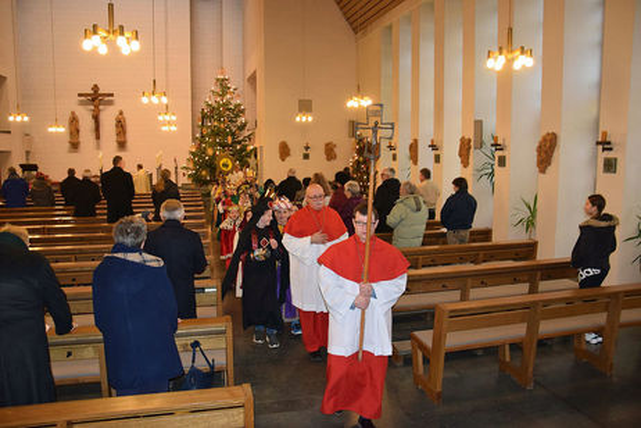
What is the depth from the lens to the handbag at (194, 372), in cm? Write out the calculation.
Edge pixels: (193, 341), (193, 390)
Actual size across the view ≈ 30.2 cm
Size in pixels = 390 - 341 = 49 px
Focal length ≈ 490 px
Depth = focal length × actual size / size in pixels = 490 × 30.2 / 49 = 302.0 cm
